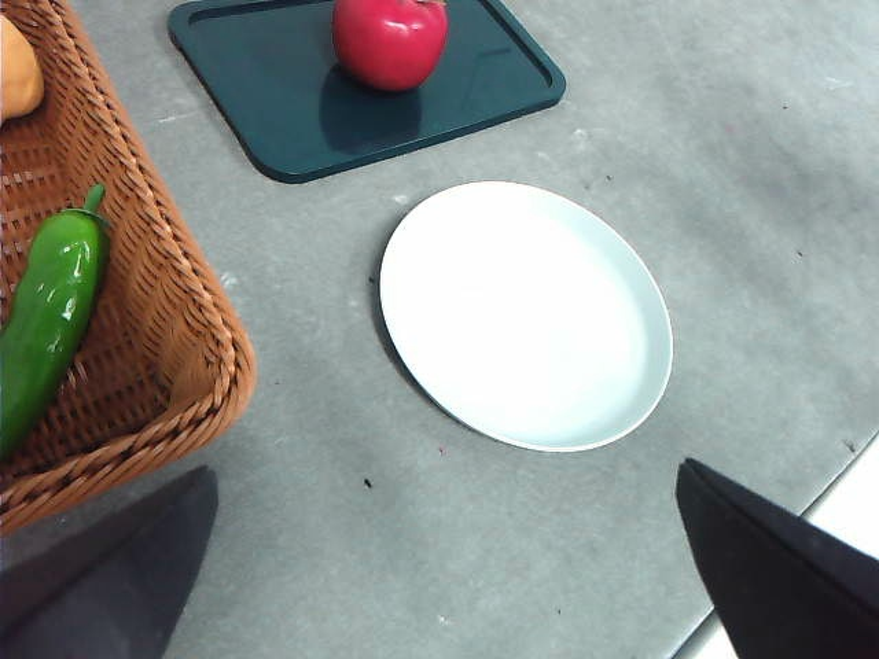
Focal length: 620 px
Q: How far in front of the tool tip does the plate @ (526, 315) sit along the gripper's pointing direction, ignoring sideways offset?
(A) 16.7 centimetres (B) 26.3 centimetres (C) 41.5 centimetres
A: B
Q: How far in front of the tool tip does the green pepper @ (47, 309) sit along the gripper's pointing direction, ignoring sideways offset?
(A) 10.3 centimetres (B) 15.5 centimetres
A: B
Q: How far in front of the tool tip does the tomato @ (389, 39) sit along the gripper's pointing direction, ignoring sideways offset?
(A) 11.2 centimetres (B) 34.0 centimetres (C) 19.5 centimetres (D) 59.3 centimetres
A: B
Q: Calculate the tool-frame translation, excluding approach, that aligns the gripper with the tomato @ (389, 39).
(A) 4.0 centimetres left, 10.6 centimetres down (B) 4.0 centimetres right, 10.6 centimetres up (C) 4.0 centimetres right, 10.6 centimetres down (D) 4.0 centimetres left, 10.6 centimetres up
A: D
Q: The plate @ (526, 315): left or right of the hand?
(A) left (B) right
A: B
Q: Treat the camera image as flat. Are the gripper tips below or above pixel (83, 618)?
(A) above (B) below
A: A
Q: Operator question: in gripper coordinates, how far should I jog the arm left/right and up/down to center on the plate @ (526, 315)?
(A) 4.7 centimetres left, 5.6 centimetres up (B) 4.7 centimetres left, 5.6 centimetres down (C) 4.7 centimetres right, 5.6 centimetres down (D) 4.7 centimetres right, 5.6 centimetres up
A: C
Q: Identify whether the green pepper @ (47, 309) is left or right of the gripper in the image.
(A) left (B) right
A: A
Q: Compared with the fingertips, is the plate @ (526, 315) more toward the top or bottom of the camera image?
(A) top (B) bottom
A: A
